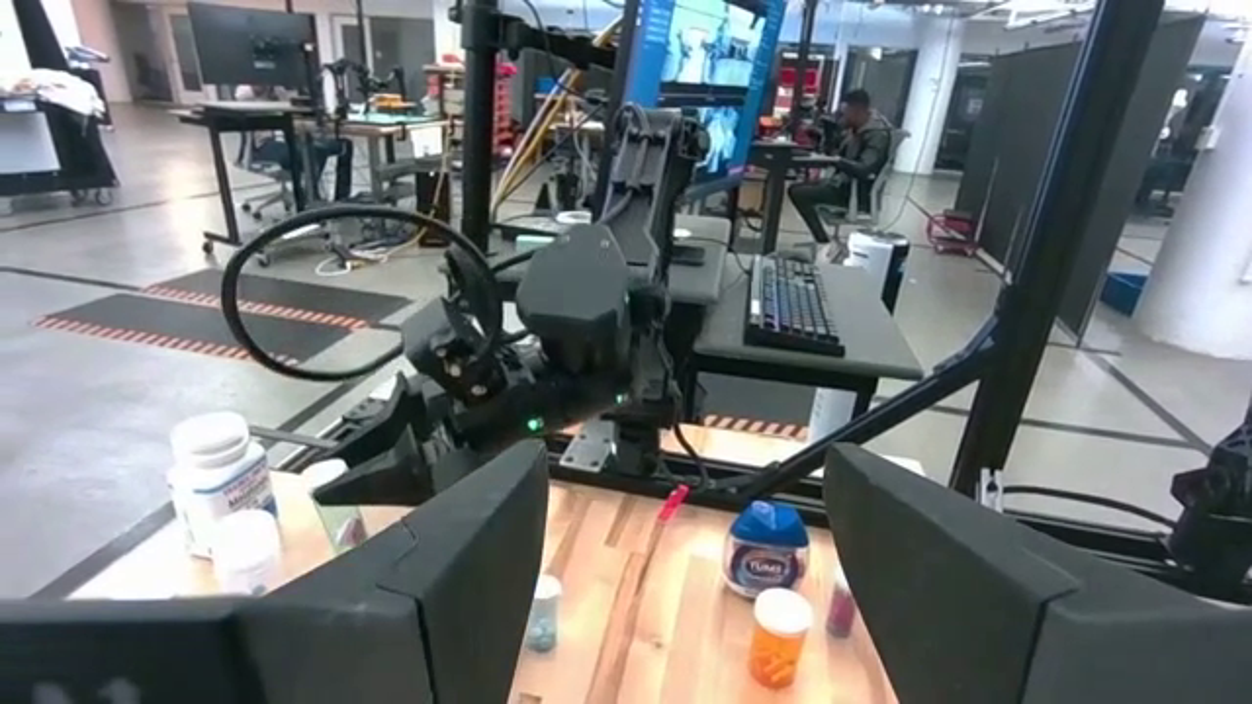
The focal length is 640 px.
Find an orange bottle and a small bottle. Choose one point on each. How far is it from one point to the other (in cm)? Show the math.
Orange bottle: at (779, 609), depth ≈ 49.9 cm
Small bottle: at (767, 544), depth ≈ 55.8 cm
Offset across the image ≈ 3.4 cm
Depth offset = 55.8 - 49.9 = 5.9 cm
Distance = √(offset across the image² + depth offset²) = √(3.4² + 5.9²) = 6.8 cm
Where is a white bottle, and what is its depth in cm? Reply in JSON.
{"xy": [220, 472], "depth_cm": 38.1}
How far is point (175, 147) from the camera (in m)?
5.735
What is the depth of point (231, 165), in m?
4.579
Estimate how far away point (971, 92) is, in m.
5.029
